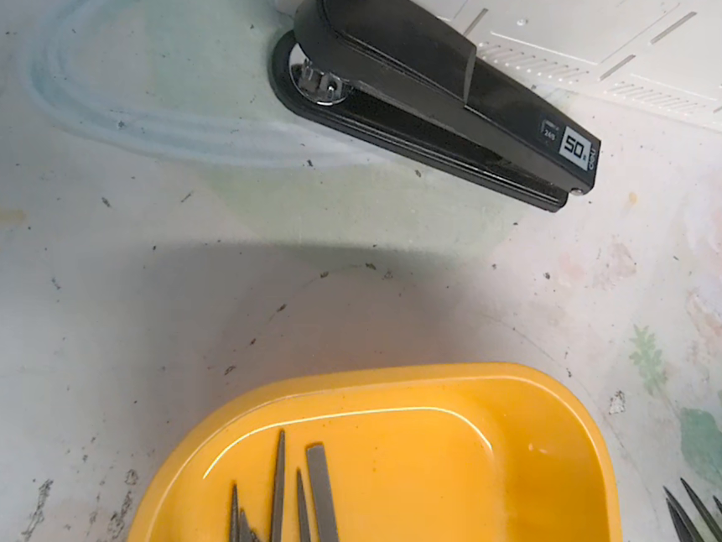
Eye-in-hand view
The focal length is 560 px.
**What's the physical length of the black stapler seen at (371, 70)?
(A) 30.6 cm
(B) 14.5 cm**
B

